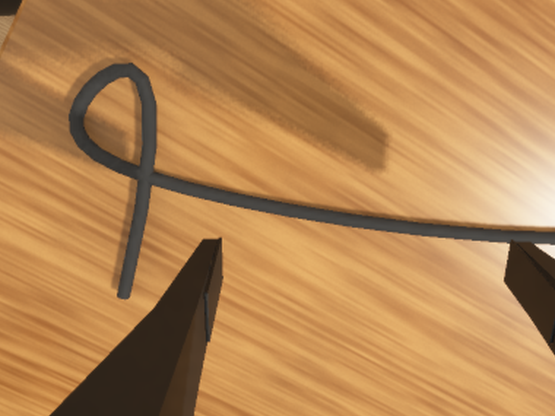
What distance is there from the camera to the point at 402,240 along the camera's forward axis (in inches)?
8.66

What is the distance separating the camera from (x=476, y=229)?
21.4 centimetres

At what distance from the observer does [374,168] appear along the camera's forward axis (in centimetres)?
20.9

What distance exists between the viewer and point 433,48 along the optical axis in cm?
19.4

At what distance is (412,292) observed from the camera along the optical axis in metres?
0.228

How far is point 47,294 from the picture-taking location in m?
0.228

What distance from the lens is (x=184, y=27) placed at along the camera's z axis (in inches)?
7.52

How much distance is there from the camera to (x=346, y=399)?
0.812ft

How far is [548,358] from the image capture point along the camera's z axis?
9.46 inches
